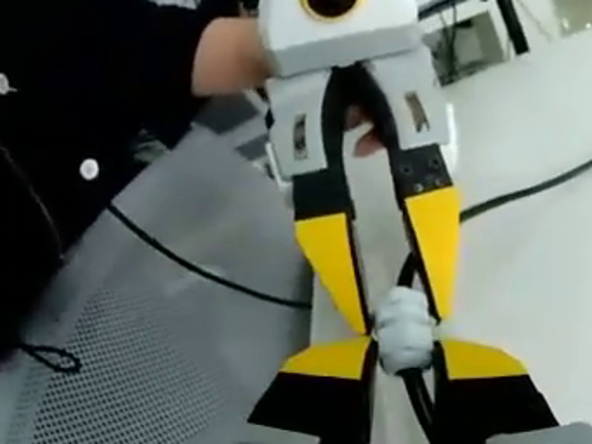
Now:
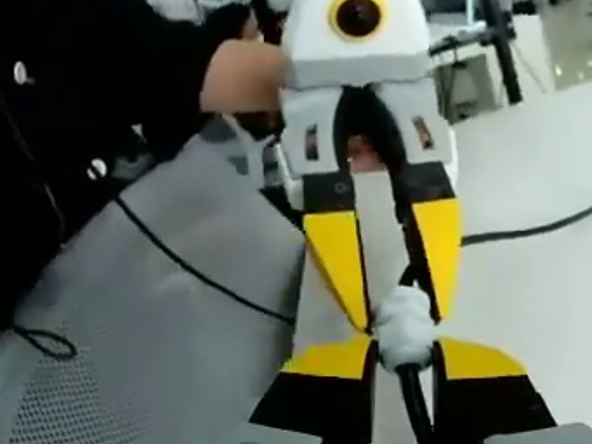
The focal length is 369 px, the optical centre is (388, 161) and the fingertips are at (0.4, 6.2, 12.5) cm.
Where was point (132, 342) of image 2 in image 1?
[141, 350]
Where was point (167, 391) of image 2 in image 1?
[181, 395]
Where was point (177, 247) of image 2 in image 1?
[181, 248]
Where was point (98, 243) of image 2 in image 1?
[97, 254]
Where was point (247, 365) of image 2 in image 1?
[265, 358]
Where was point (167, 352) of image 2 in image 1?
[178, 356]
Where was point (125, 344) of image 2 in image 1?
[134, 353]
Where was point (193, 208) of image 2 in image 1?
[196, 204]
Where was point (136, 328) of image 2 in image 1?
[144, 336]
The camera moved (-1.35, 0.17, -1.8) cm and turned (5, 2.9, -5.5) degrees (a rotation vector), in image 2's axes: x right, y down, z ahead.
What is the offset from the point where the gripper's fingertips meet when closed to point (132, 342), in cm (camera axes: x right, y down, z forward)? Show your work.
Match in image 1: (141, 350)
Lens distortion: too large to triangulate
Depth ~ 17.9 cm
Right of the camera ~ -16.9 cm
Down from the camera ~ 12.0 cm
From the fingertips = (right, down, depth) - fingertips = (-16.9, 12.0, 17.9) - (0.4, 6.2, 12.5) = (-17.3, 5.8, 5.4) cm
Would closing now pinch that exact spot? no
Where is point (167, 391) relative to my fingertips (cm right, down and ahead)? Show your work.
Match in image 1: (181, 395)
Lens distortion: too large to triangulate
Depth ~ 16.9 cm
Right of the camera ~ -14.0 cm
Down from the camera ~ 14.6 cm
From the fingertips = (right, down, depth) - fingertips = (-14.0, 14.6, 16.9) - (0.4, 6.2, 12.5) = (-14.4, 8.4, 4.4) cm
Would closing now pinch that exact spot? no
